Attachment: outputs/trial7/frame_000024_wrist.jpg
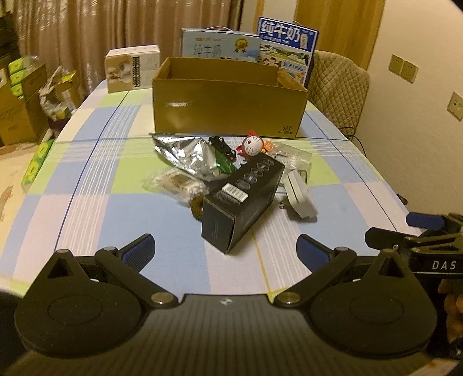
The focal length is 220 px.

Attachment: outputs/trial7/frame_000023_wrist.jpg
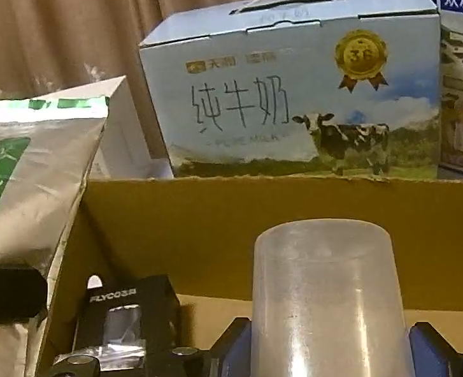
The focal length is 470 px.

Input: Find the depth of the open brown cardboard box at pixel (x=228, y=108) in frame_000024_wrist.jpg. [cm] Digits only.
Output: 43
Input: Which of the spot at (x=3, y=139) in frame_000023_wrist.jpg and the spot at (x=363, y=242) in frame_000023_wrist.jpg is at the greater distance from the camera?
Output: spot at (x=3, y=139) in frame_000023_wrist.jpg
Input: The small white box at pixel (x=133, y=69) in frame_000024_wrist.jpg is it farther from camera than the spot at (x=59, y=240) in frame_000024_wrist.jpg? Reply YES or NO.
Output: YES
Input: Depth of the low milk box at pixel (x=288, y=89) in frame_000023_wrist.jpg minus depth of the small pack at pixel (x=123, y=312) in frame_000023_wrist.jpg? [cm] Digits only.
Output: 6
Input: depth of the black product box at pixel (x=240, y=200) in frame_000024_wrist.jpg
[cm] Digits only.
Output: 23
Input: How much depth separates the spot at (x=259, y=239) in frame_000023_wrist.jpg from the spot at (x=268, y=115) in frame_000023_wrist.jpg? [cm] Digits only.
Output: 29
